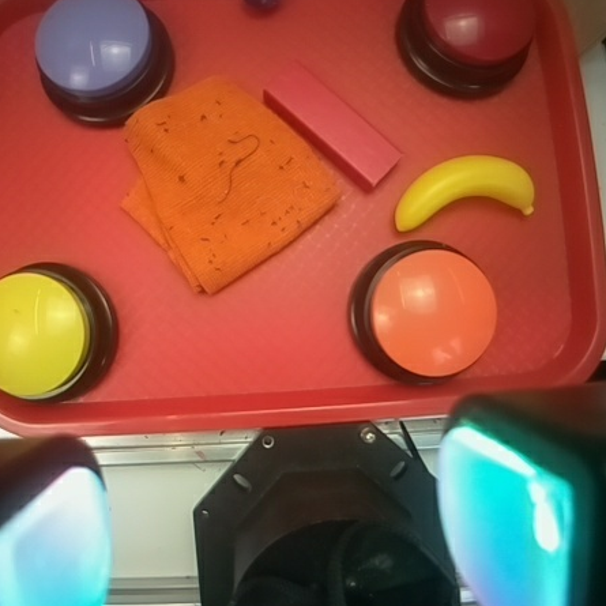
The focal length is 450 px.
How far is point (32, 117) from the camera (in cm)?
28.2
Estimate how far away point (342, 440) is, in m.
0.263
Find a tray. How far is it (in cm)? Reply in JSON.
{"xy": [262, 353], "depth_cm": 27.9}
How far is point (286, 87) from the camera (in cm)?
27.3
